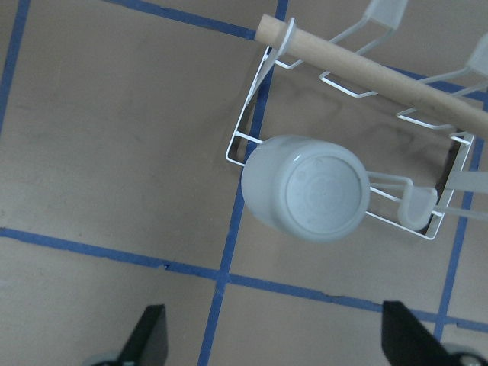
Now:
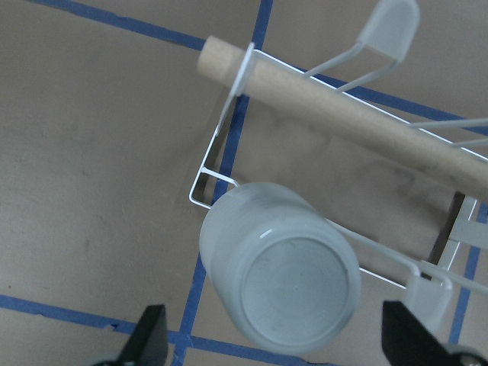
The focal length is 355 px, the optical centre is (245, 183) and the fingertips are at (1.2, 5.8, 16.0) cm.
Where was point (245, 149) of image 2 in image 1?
[270, 115]
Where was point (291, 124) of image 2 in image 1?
[309, 94]
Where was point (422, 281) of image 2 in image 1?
[415, 189]
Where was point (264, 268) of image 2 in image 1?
[301, 178]
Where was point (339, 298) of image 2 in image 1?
[355, 199]
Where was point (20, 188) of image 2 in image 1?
[87, 153]
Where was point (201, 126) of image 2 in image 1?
[233, 98]
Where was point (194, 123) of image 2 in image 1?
[227, 96]
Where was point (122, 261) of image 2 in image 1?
[171, 211]
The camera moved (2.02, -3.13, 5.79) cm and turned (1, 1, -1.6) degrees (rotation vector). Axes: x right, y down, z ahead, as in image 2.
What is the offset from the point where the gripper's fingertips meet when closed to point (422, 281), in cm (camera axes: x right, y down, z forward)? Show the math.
Same point in image 1: (415, 189)
Lens distortion: small
With the camera's turn undone = (415, 189) rotated by (-1, -1, 1.6) degrees = (407, 200)
Shift in y = 200 − 281 = -81 px
Pixels from centre = 200 − 183 = 17 px
Depth = (focal length × move down − pixels from centre × move ahead) ÷ shift = (355 × (-3.13) − 17 × 5.79) ÷ (-81) = (-1111.15 − 98.43) ÷ (-81) = -1209.58 ÷ (-81) = 14.9 cm
Right of the camera = (x − centre x) × depth ÷ focal length = (422 − 245) × 14.9 ÷ 355 = 7.4 cm
Down from the camera = (y − centre y) × depth ÷ focal length = (281 − 183) × 14.9 ÷ 355 = 4.1 cm
From the fingertips = (right, down, depth) − fingertips = (7.4, 4.1, 14.9) − (1.2, 5.8, 16.0) = (6.2, -1.7, -1.1) cm
Is that point where the fingertips would close? no
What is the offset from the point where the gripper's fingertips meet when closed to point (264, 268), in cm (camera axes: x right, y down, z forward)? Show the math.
Same point in image 1: (301, 178)
Lens distortion: small
With the camera's turn undone = (301, 178) rotated by (-1, -1, 1.6) degrees = (295, 186)
Shift in y = 186 − 268 = -82 px
Pixels from centre = 186 − 183 = 3 px
Depth = (focal length × move down − pixels from centre × move ahead) ÷ shift = (355 × (-3.13) − 3 × 5.79) ÷ (-82) = (-1111.15 − 17.37) ÷ (-82) = -1128.52 ÷ (-82) = 13.8 cm
Right of the camera = (x − centre x) × depth ÷ focal length = (264 − 245) × 13.8 ÷ 355 = 0.7 cm
Down from the camera = (y − centre y) × depth ÷ focal length = (268 − 183) × 13.8 ÷ 355 = 3.3 cm
From the fingertips = (right, down, depth) − fingertips = (0.7, 3.3, 13.8) − (1.2, 5.8, 16.0) = (-0.5, -2.5, -2.2) cm
Is that point where the fingertips would close? no
